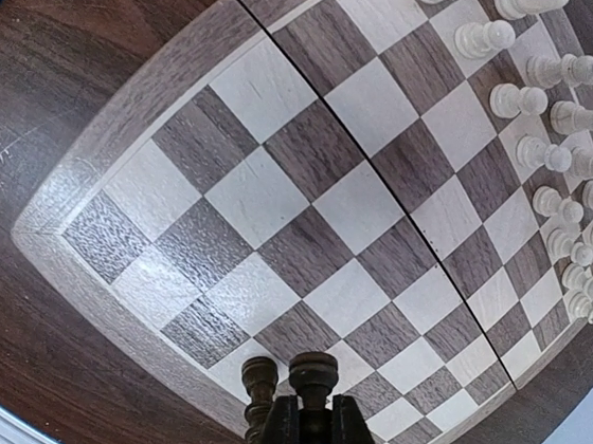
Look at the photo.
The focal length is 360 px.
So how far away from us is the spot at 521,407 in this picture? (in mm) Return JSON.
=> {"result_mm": 250}
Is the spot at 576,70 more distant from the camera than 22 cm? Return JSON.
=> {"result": false}
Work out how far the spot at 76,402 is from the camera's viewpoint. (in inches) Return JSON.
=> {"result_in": 7.3}
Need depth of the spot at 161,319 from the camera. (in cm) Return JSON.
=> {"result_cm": 14.9}
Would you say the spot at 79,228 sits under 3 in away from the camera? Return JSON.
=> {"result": false}
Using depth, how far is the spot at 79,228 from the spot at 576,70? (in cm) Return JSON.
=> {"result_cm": 22.0}
